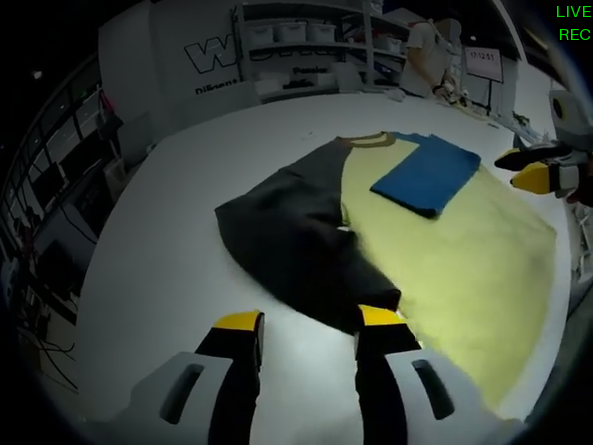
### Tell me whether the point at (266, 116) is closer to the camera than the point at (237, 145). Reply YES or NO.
NO

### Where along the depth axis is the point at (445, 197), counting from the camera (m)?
0.202

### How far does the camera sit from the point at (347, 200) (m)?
0.209

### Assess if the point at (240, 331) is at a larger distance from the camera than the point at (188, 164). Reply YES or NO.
NO

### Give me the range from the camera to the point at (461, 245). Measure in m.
0.152

